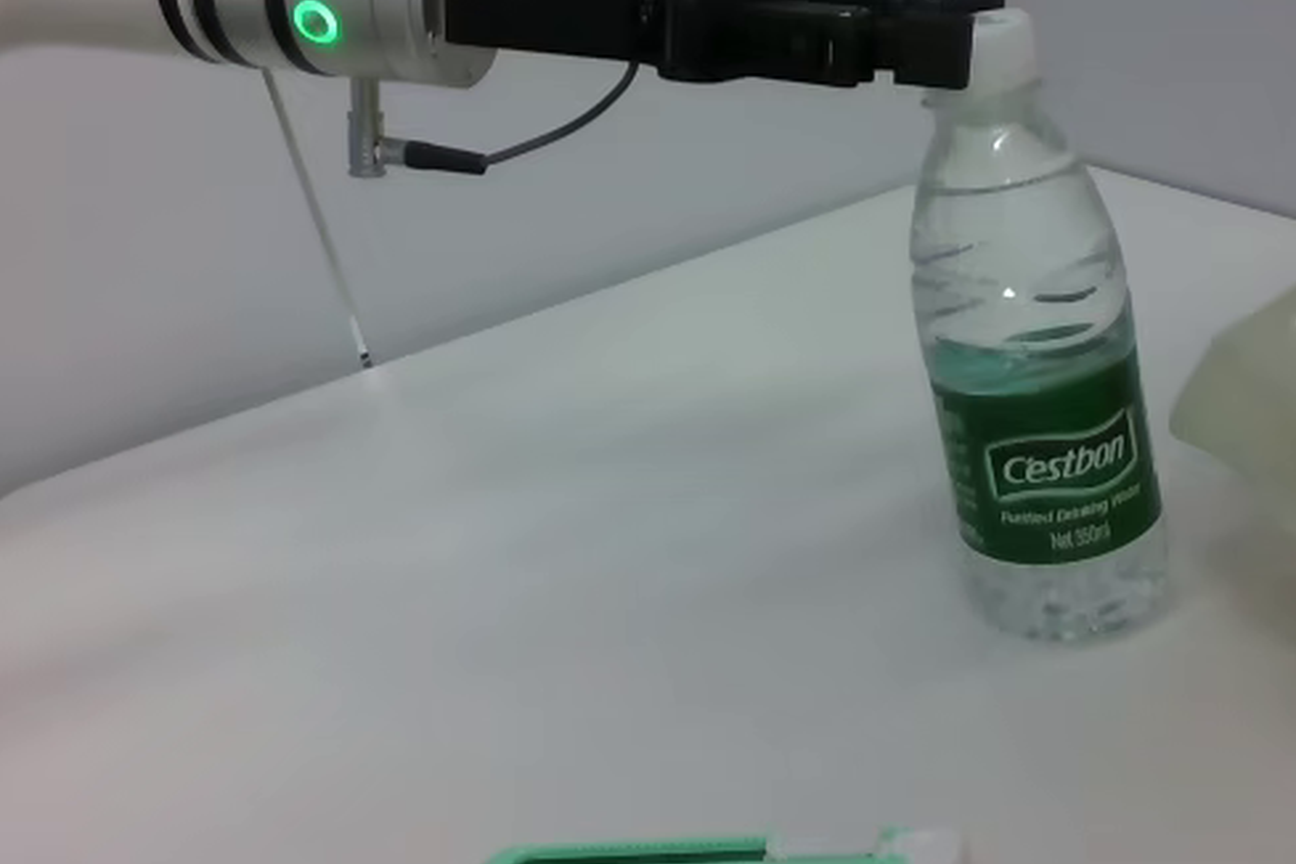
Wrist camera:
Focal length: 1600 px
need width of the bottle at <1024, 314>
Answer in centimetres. Roughly 5.8 cm.
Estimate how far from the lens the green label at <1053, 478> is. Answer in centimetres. Roughly 44.3 cm.
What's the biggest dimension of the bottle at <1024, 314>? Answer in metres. Roughly 0.179 m.
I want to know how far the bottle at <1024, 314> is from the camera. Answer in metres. Roughly 0.433 m.
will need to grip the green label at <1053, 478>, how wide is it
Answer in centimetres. Roughly 5.6 cm.
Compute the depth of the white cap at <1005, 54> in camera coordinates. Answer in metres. Roughly 0.418 m.
